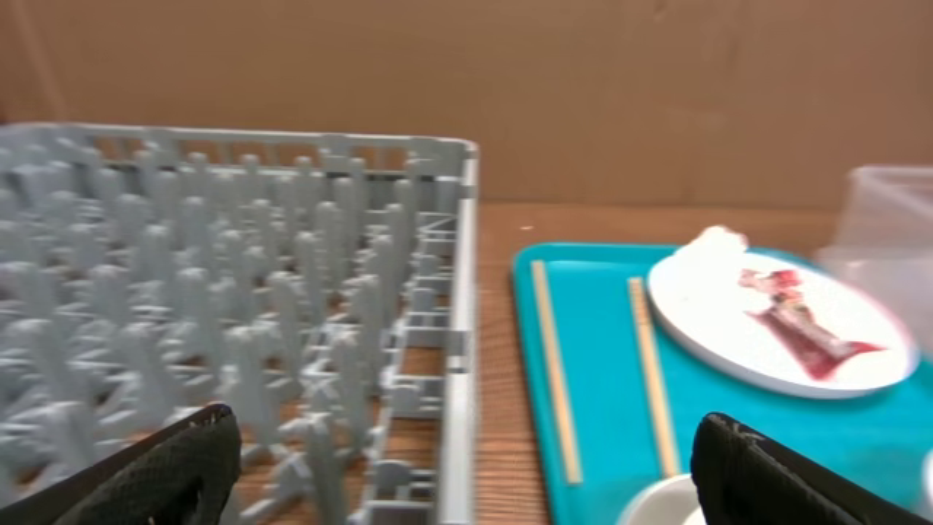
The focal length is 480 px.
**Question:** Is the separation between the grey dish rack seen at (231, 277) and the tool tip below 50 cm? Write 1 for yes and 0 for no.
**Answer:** 1

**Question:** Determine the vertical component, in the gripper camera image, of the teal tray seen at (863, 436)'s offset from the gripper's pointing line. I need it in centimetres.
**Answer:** down by 16.0 cm

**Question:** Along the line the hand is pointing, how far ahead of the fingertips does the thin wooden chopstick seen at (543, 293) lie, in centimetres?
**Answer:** 30.0 cm

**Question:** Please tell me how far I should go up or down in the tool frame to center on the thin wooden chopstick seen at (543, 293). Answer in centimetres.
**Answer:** down by 14.0 cm

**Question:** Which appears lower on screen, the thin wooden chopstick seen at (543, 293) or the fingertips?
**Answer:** the fingertips

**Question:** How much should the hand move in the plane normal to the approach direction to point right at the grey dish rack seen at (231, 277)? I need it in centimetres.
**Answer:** left by 19.7 cm, down by 11.1 cm

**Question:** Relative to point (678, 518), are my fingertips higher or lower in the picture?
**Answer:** higher

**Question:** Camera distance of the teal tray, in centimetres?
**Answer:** 30.1 cm

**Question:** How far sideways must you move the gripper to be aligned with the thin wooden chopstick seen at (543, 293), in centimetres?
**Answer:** right by 6.7 cm

